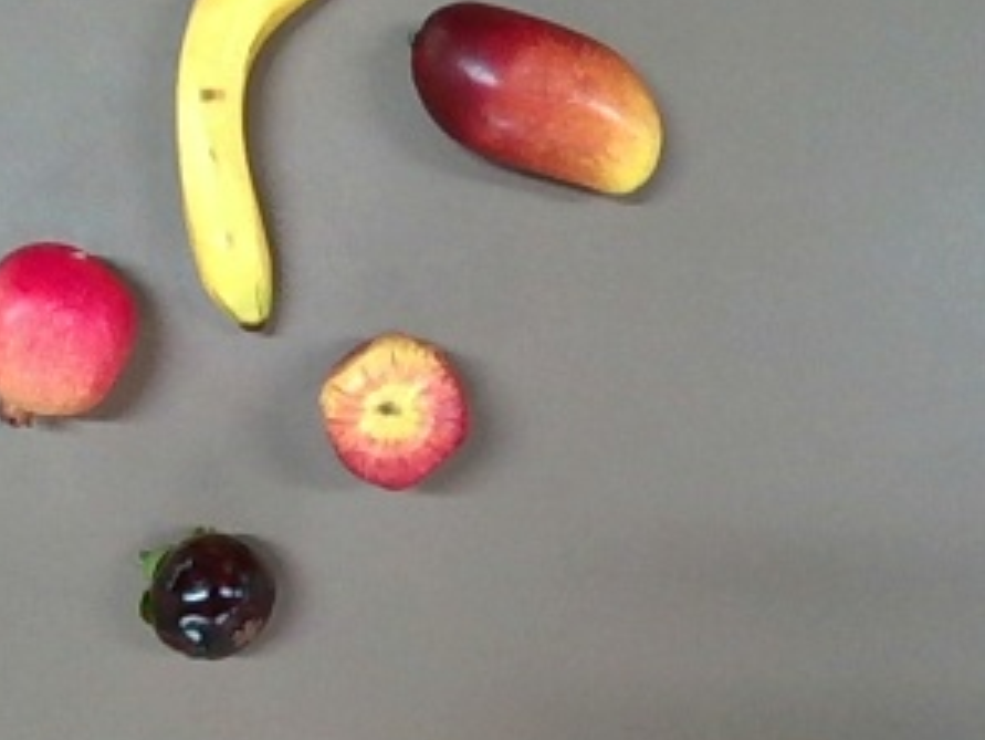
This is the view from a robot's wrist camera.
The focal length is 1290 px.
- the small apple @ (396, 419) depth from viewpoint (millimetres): 573
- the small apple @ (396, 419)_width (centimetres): 7
